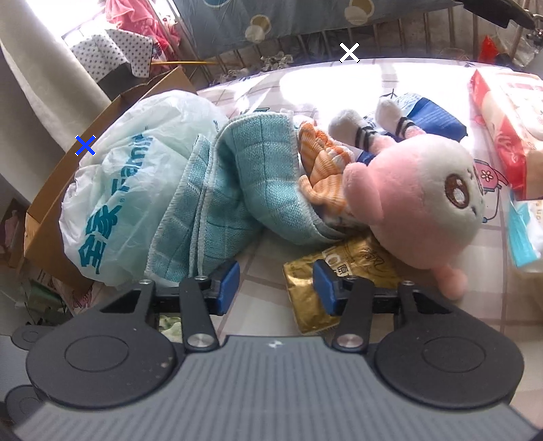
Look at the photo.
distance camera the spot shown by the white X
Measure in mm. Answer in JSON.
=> {"value_mm": 1222}
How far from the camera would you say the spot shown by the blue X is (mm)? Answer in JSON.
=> {"value_mm": 456}
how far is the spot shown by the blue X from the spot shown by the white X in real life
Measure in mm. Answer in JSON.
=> {"value_mm": 1377}
